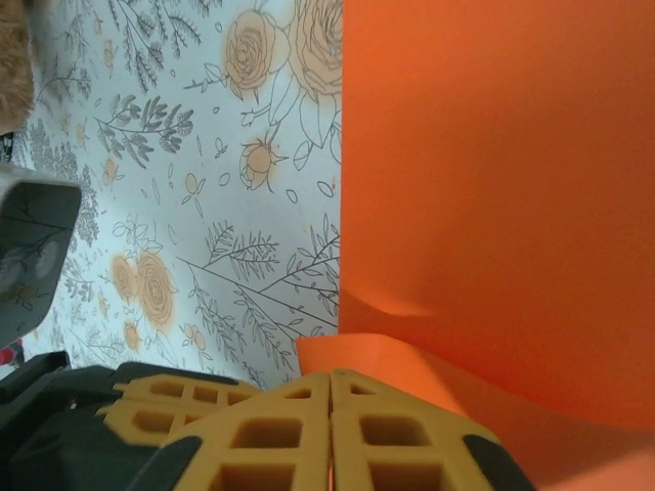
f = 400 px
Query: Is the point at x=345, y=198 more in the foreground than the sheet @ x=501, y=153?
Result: Nope.
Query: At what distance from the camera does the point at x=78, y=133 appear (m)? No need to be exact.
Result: 0.26 m.
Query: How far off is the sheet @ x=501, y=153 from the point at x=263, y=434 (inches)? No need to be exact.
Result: 3 in.
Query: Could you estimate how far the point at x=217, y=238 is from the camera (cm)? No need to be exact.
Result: 17 cm.
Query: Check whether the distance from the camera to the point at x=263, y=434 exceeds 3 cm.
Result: Yep.
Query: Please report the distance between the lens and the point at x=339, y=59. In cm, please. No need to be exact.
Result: 12 cm.
